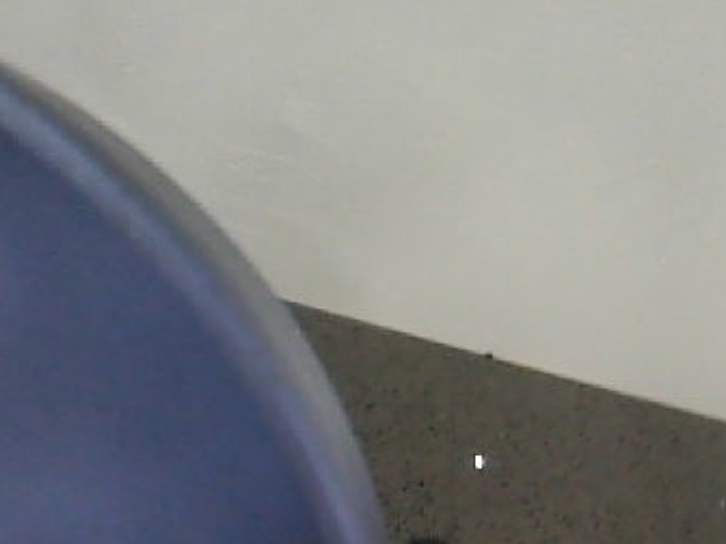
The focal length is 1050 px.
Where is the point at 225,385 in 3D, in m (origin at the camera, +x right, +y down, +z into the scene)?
(-0.016, 0.013, 0.122)

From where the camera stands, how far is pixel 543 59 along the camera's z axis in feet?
1.21

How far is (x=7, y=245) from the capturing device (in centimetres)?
12.5

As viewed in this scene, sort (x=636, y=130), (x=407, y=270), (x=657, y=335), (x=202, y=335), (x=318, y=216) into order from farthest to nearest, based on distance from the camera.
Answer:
(x=657, y=335)
(x=407, y=270)
(x=318, y=216)
(x=636, y=130)
(x=202, y=335)

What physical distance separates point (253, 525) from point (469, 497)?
343 millimetres

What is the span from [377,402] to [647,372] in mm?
155

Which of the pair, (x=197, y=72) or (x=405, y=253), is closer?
(x=197, y=72)

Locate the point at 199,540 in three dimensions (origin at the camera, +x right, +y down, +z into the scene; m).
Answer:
(-0.020, 0.033, 0.130)

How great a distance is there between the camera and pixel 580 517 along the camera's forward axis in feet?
1.56

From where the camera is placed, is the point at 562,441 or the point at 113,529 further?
the point at 562,441

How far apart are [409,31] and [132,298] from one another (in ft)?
0.84

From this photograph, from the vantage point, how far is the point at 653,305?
1.600ft

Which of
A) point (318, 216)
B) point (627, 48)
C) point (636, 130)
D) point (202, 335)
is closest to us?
point (202, 335)

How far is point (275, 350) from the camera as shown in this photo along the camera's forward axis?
0.09 meters

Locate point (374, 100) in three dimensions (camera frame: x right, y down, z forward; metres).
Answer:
(0.004, -0.062, 0.385)

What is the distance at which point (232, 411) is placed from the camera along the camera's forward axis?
0.12 meters

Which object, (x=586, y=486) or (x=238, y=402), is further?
(x=586, y=486)

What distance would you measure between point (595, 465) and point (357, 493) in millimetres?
419

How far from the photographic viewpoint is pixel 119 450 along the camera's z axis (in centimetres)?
13.1

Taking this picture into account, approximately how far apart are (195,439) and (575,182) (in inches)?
12.47

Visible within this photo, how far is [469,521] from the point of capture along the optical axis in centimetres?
45.1

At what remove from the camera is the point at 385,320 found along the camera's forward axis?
0.50 meters

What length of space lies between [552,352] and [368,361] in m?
0.10
